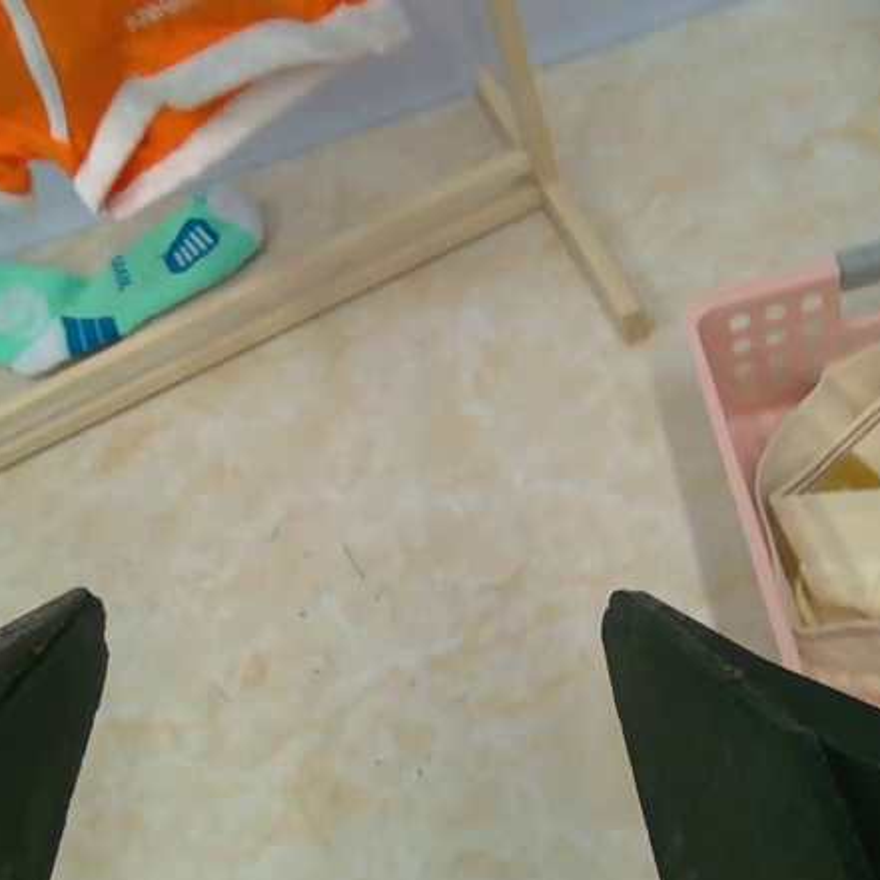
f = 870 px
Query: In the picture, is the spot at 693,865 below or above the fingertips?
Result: Below.
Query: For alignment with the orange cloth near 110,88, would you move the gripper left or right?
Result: Left.
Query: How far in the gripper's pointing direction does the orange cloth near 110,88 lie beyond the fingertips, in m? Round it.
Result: 0.28m.
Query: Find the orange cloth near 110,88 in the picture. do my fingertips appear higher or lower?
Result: Lower.
